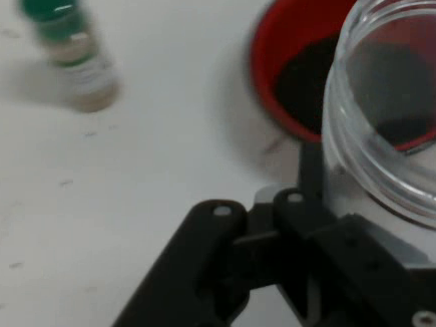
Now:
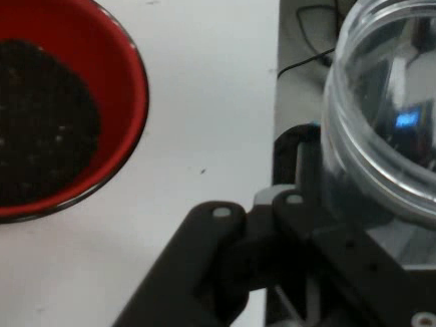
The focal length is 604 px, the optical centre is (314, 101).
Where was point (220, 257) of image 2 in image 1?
on the gripper
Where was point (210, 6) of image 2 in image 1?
out of view
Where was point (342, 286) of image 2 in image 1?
on the gripper
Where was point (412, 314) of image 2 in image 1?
on the gripper
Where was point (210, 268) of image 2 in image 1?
on the gripper
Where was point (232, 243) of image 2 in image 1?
on the gripper
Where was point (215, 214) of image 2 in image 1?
on the gripper
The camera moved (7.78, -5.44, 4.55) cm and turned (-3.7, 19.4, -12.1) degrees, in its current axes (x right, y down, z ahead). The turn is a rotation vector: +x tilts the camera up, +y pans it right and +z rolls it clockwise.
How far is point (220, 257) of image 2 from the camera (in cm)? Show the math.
Match in image 1: it moves with the camera, so can't triangulate
Depth by eye ≈ 13.1 cm
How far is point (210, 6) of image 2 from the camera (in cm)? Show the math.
Match in image 1: out of view, so can't triangulate
Depth by eye ≈ 48.3 cm
